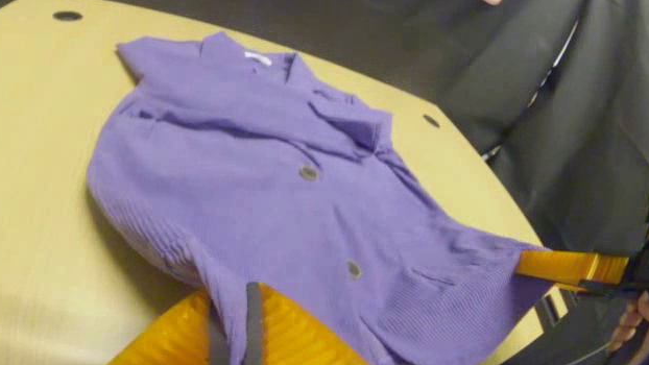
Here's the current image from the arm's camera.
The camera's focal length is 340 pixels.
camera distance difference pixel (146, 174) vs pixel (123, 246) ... 4.5 cm
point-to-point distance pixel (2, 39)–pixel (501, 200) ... 109.3 cm
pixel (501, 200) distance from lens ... 74.6 cm
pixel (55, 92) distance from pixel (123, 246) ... 25.9 cm
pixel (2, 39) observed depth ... 29.4 cm
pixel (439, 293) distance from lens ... 36.7 cm
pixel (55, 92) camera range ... 30.0 cm
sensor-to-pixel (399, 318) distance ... 33.2 cm
